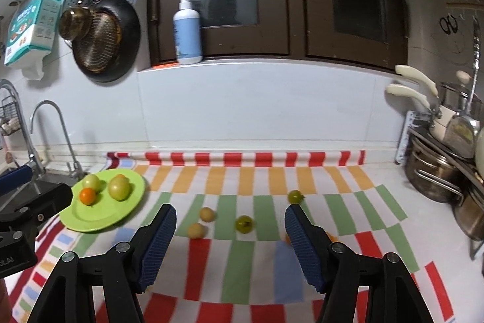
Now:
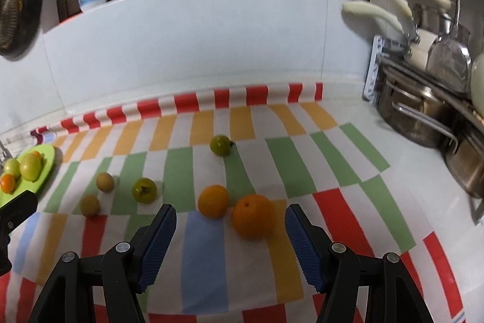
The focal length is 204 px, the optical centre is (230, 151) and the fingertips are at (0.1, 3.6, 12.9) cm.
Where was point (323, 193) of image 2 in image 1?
[361, 234]
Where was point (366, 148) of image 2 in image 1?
[392, 204]
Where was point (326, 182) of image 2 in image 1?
[363, 226]
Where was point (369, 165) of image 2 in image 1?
[392, 216]
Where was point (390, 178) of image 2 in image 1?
[408, 226]
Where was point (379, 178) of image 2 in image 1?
[398, 226]
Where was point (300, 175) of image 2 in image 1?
[346, 221]
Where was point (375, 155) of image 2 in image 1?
[397, 209]
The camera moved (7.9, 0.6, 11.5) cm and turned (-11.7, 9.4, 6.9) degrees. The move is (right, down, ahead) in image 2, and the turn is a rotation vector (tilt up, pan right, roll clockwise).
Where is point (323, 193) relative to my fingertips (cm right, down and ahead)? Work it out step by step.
Match in image 1: (361, 234)
Lens distortion: too large to triangulate
Depth by eye ≈ 21.7 cm
Right of the camera ≈ 10.9 cm
Down from the camera ≈ 4.9 cm
From the fingertips = (right, down, depth) − fingertips = (10.9, 4.9, 21.7) − (0.1, 3.6, 12.9) = (10.8, 1.3, 8.8) cm
Would the fingertips close on that exact spot? no
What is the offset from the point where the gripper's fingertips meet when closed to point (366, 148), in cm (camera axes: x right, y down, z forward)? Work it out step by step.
Match in image 1: (392, 204)
Lens distortion: too large to triangulate
Depth by eye ≈ 25.5 cm
Right of the camera ≈ 20.2 cm
Down from the camera ≈ -0.5 cm
From the fingertips = (right, down, depth) − fingertips = (20.2, -0.5, 25.5) − (0.1, 3.6, 12.9) = (20.1, -4.1, 12.6) cm
Would the fingertips close on that exact spot? no
